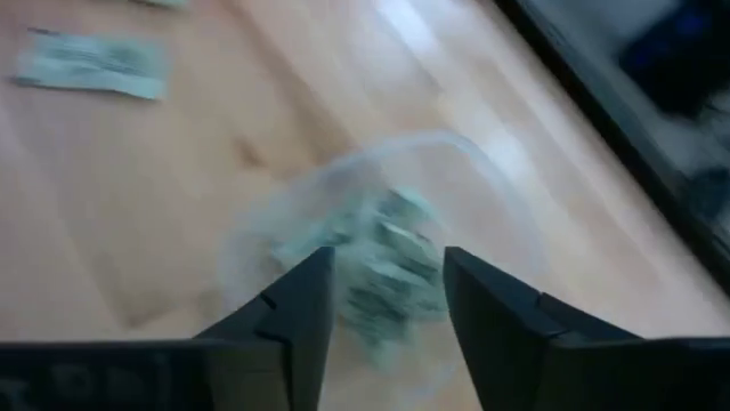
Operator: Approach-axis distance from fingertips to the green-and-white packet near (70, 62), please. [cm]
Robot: about 9.7 cm
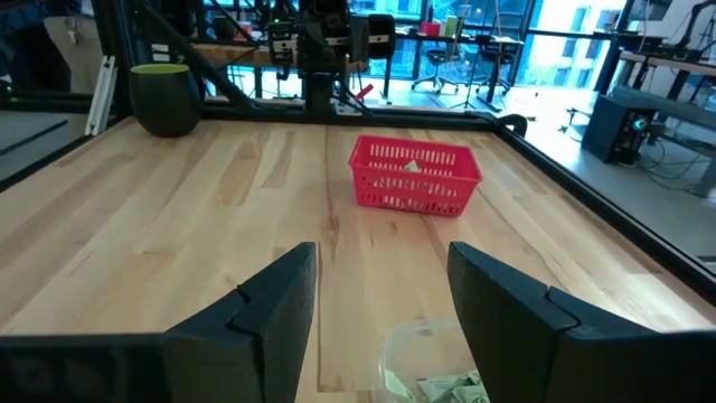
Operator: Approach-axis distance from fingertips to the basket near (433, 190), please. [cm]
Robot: about 29.4 cm
